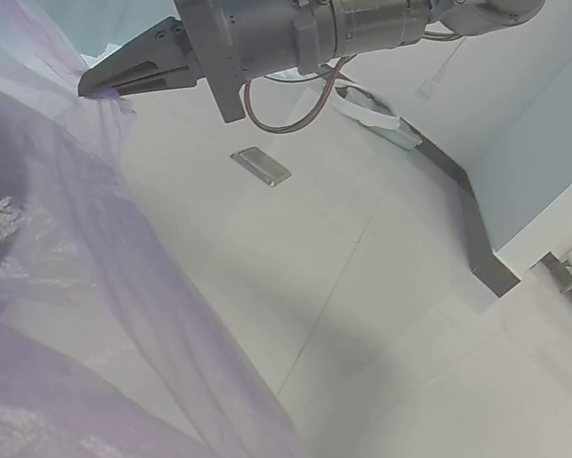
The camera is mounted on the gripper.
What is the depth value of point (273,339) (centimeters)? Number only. 44.5
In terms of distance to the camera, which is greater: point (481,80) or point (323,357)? point (481,80)
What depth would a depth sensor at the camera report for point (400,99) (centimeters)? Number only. 191.1
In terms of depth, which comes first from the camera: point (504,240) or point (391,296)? point (391,296)
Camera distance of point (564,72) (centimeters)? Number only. 141.0
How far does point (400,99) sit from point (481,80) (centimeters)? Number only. 44.6
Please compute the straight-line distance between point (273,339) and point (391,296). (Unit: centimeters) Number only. 30.8
